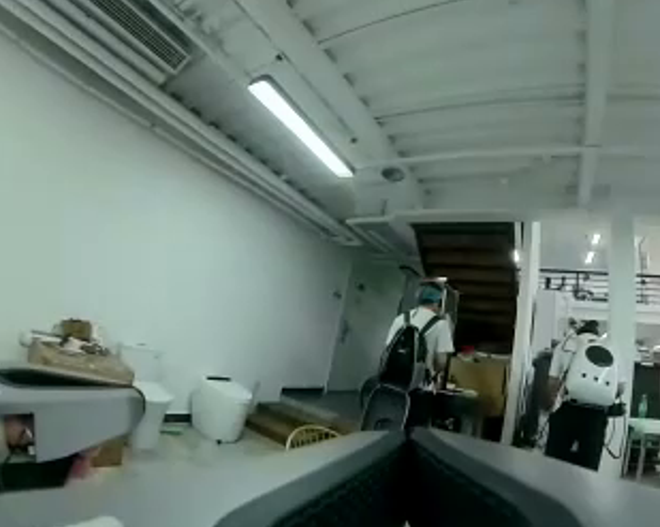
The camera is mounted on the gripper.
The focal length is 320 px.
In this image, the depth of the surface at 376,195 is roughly 380 cm.
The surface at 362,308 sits 530 cm from the camera.
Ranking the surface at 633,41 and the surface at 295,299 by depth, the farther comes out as the surface at 295,299.
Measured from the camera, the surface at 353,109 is 239 cm away.
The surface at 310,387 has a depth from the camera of 455 cm.
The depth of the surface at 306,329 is 453 cm.
